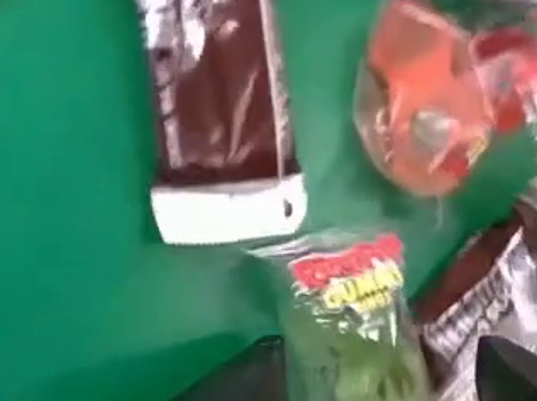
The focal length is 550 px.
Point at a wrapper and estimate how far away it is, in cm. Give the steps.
Position in the image: (227, 190)
Opposite edges: (155, 103), (285, 93)
Size in pixels = √((285 − 155)² + (103 − 93)²) = 130 px
Real size ≈ 2.5 cm
Depth = focal length × real size / size in pixels = 550 × 2.5 / 130 = 10.6 cm
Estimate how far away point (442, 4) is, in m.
0.126
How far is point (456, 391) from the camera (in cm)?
12.2
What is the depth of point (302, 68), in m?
0.118
